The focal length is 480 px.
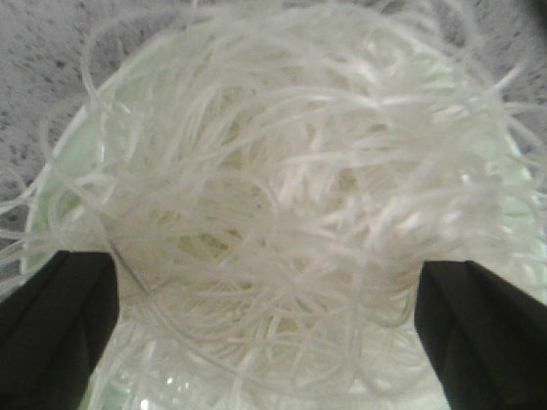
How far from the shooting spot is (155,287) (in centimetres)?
13.4

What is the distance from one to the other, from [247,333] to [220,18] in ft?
0.411

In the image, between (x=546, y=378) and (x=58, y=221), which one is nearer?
(x=546, y=378)

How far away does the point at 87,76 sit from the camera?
0.180 meters

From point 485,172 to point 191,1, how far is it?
128 millimetres

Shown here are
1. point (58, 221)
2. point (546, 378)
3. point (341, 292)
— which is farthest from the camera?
point (58, 221)

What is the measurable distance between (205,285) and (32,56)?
0.381 ft

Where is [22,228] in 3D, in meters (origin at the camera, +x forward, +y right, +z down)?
(0.176, -0.091, 0.008)

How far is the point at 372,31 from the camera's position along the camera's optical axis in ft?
0.520

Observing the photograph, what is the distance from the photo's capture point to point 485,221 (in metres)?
0.145

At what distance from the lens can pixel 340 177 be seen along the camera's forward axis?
0.131 metres

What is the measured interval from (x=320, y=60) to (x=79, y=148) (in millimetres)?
82

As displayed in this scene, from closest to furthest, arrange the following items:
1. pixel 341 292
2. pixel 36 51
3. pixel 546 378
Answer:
pixel 546 378, pixel 341 292, pixel 36 51

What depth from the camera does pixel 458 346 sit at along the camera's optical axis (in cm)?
8.8

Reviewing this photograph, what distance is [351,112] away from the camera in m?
0.139

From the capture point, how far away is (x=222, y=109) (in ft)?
0.467

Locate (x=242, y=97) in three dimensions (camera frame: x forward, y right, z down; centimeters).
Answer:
(14.3, -0.9, -3.2)

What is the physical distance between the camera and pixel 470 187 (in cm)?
14.9

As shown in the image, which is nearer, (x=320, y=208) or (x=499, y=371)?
(x=499, y=371)

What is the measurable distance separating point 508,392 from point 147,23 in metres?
0.171

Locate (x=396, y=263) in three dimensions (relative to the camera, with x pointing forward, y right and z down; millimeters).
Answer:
(132, 34, 16)

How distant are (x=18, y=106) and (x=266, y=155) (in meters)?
0.106
